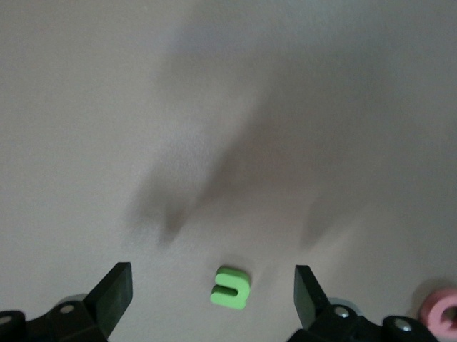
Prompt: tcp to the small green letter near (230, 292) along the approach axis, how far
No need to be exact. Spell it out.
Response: Nineteen millimetres.

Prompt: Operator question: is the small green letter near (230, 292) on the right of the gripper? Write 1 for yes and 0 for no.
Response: 1

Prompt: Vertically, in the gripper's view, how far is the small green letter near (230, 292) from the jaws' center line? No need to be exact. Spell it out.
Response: Down nineteen millimetres.

